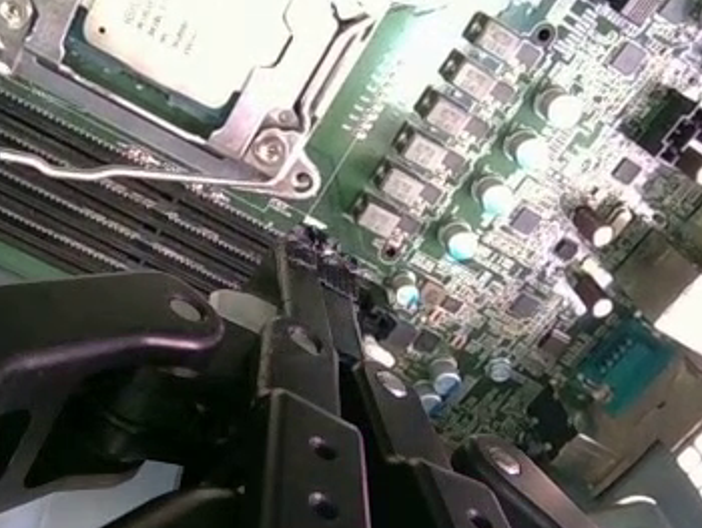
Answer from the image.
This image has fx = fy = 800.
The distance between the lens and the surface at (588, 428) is 23.9 centimeters.
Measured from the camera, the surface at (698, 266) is 21.2 centimeters away.
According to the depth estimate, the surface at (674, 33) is 20.6 centimeters from the camera.
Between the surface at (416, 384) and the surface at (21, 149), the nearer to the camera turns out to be the surface at (21, 149).
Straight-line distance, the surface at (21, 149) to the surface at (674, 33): 16.3 centimeters.
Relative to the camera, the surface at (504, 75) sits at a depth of 20.5 centimeters.
